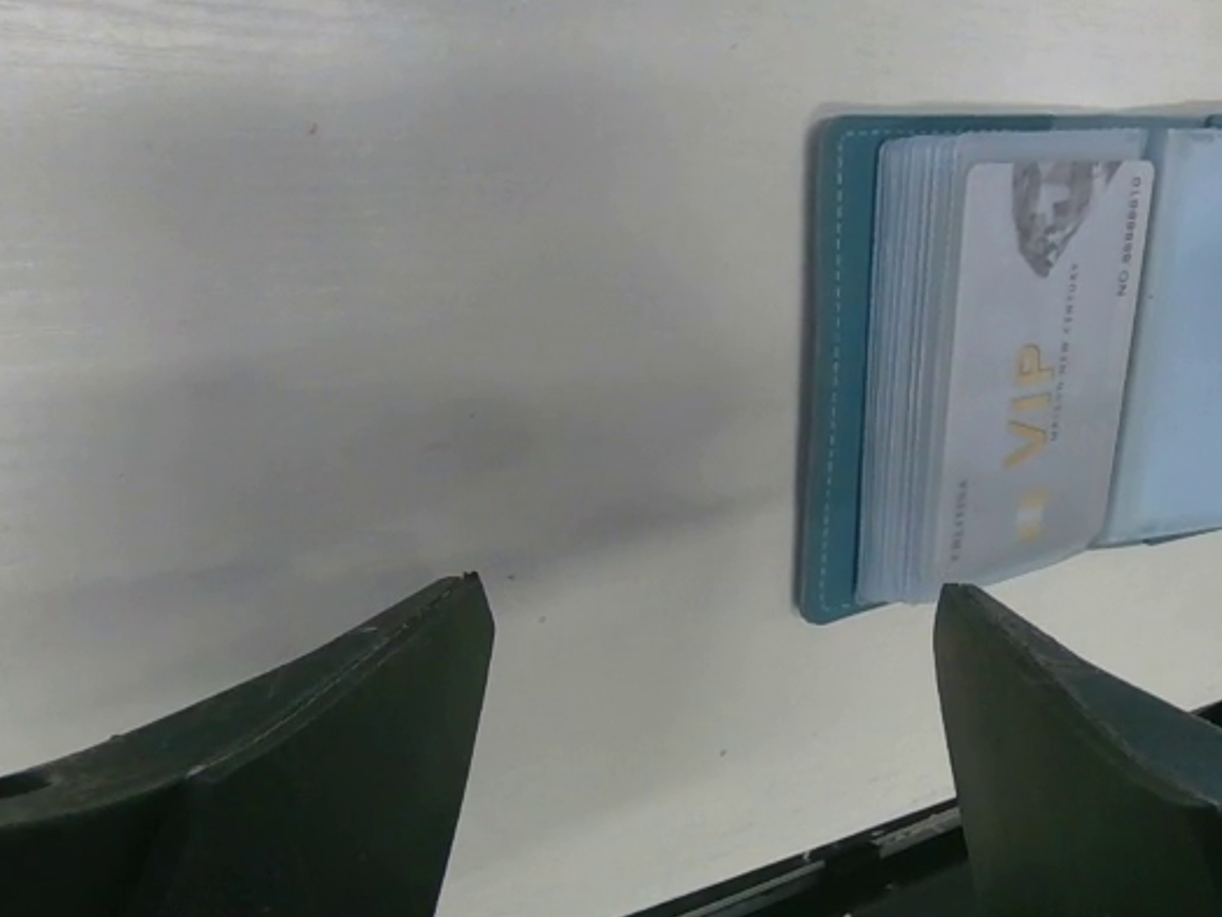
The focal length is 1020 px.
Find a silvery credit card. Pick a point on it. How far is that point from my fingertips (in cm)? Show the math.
Where the fingertips would meet: pixel (713, 598), depth ≈ 14.9 cm
Silvery credit card: pixel (1057, 215), depth ≈ 20.0 cm
Ahead = object depth - fingertip depth = 20.0 - 14.9 = 5.1 cm
Right of the fingertips ≈ 6.6 cm
Down from the fingertips ≈ -7.0 cm
Distance = √(ahead² + right² + down²) = √(5.1² + 6.6² + (-7.0)²) = 10.9 cm
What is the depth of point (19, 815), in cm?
6.1
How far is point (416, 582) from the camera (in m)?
0.178
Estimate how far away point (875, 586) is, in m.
0.214
